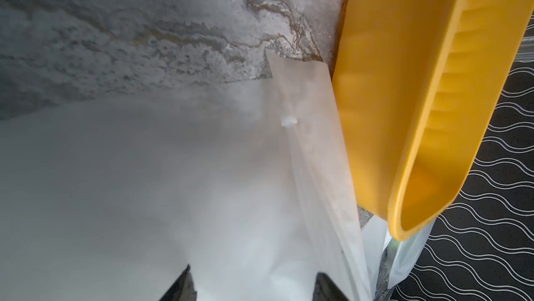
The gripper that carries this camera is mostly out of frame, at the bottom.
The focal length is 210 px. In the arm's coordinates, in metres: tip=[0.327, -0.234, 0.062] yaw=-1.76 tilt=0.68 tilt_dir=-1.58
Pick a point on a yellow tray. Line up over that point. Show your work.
Yellow tray: pixel (428, 47)
Going straight down, the gripper lands at: (207, 232)
Offset right in the picture: about 0.087 m
Offset up in the picture: about 0.095 m
Picture right, in the arm's axes = (cos(yaw), sin(yaw)) = (cos(-1.76), sin(-1.76)) = (-0.188, -0.982)
Picture up, in the arm's axes = (-sin(yaw), cos(yaw)) = (0.982, -0.188)
Move = offset right * picture right + offset up * picture up = 0.087 * (-0.188, -0.982) + 0.095 * (0.982, -0.188) = (0.077, -0.103) m
Goal = tip + move = (0.327, -0.234) + (0.077, -0.103) = (0.404, -0.337) m
Length of the move = sqrt(0.077^2 + (-0.103)^2) = 0.129 m
Lined up to begin with (within 0.02 m)? 0.129 >= 0.02, so no
